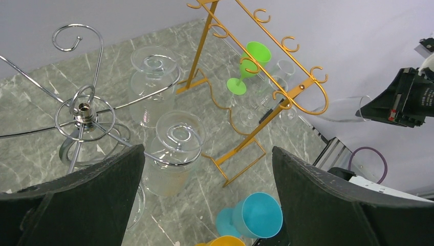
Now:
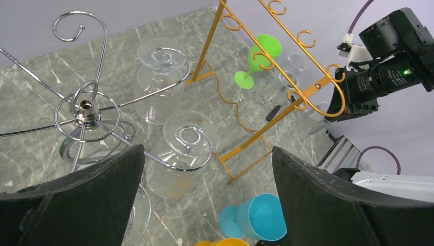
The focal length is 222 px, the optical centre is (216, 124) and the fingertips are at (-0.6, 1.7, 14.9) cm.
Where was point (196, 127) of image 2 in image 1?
[186, 126]
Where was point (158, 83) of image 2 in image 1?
[151, 87]
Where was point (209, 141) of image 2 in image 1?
[198, 137]
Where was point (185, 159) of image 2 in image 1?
[178, 157]
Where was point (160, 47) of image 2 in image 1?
[152, 55]
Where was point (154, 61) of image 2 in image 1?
[147, 67]
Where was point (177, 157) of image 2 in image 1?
[170, 155]
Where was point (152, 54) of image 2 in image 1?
[145, 60]
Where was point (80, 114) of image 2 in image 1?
[78, 115]
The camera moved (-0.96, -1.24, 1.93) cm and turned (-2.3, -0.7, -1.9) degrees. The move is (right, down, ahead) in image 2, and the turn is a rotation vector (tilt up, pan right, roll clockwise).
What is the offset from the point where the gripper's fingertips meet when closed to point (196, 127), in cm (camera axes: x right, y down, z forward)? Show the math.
Match in image 1: (186, 126)
Lens distortion: small
With the camera's turn undone = (186, 126) rotated by (2.3, 0.7, 1.9) degrees = (189, 116)
Disparity in y = 116 − 127 = -11 px
Pixels from centre = 116 − 124 = -8 px
Depth = (focal length × move down − pixels from centre × move ahead) / disparity = (222 × (-1.24) − (-8) × 1.93) / (-11) = (-275.28 − (-15.44)) / (-11) = -259.84 / (-11) = 23.6 cm
Right of the camera = (x − centre x) × depth / focal length = (196 − 216) × 23.6 / 222 = -2.1 cm
Down from the camera = (y − centre y) × depth / focal length = (127 − 124) × 23.6 / 222 = 0.3 cm
From the fingertips = (right, down, depth) − fingertips = (-2.1, 0.3, 23.6) − (-0.6, 1.7, 14.9) = (-1.5, -1.4, 8.7) cm
Between the fingers? no
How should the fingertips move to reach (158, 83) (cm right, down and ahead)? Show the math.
Match in image 1: (151, 87)
Lens distortion: small
With the camera's turn undone = (151, 87) rotated by (2.3, 0.7, 1.9) degrees = (155, 76)
Disparity in y = 76 − 83 = -7 px, too small to triangulate
Depth ≈ 26.1 cm
Right of the camera = (x − centre x) × depth / focal length = (158 − 216) × 26.1 / 222 = -6.8 cm
Down from the camera = (y − centre y) × depth / focal length = (83 − 124) × 26.1 / 222 = -4.8 cm
From the fingertips = (right, down, depth) − fingertips = (-6.8, -4.8, 26.1) − (-0.6, 1.7, 14.9) = (-6.2, -6.5, 11.2) cm
Between the fingers? no
